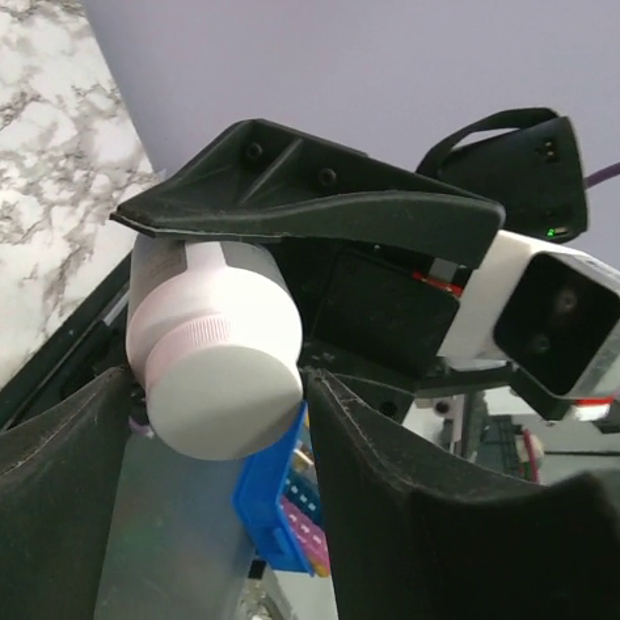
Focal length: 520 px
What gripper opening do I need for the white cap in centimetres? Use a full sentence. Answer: The estimated width of the white cap is 3.8 cm.
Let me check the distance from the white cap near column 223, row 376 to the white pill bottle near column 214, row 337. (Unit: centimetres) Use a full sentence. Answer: Between the white cap near column 223, row 376 and the white pill bottle near column 214, row 337, the distance is 1.0 cm.
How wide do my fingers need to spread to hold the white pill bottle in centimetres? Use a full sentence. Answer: The white pill bottle is approximately 4.6 cm in width.
